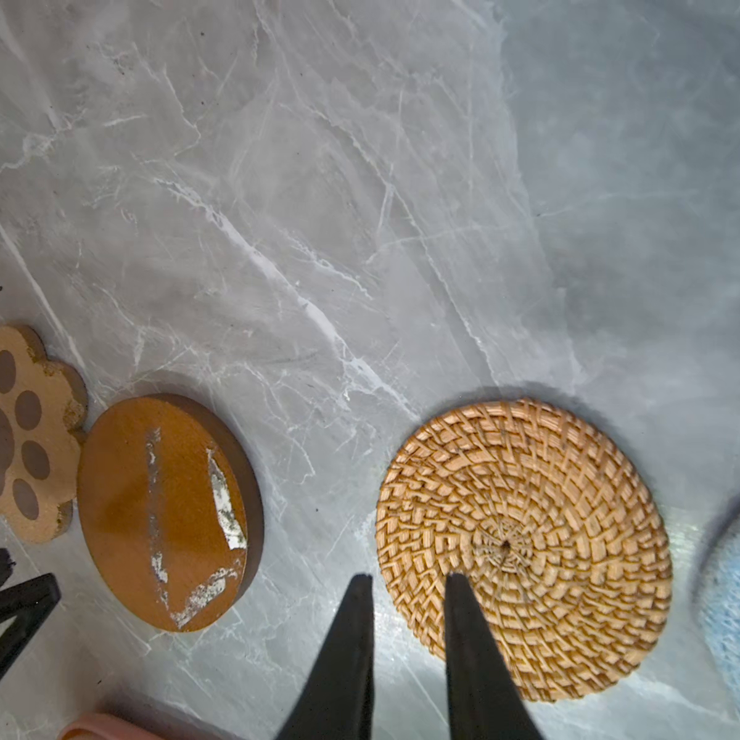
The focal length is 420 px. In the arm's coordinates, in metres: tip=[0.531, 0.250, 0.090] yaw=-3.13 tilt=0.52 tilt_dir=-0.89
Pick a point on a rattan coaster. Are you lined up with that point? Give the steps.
Rattan coaster: at (523, 544)
Going straight down, the gripper lands at: (469, 488)
Offset right in the image ≈ 0.021 m
Offset up in the image ≈ -0.018 m
Image right, in the arm's axes = (cos(yaw), sin(yaw)) = (cos(-3.13), sin(-3.13)) = (-1.000, -0.012)
Image up, in the arm's axes = (-sin(yaw), cos(yaw)) = (0.012, -1.000)
Move = offset right × image right + offset up × image up = 0.021 × (-1.000, -0.012) + (-0.018) × (0.012, -1.000) = (-0.021, 0.018) m
Goal = tip + move = (0.531, 0.250) + (-0.021, 0.018) = (0.510, 0.268) m
Length of the move = √((-0.021)² + 0.018²) = 0.028 m
Lined up (within 0.02 m)? 0.028 ≥ 0.02, so no
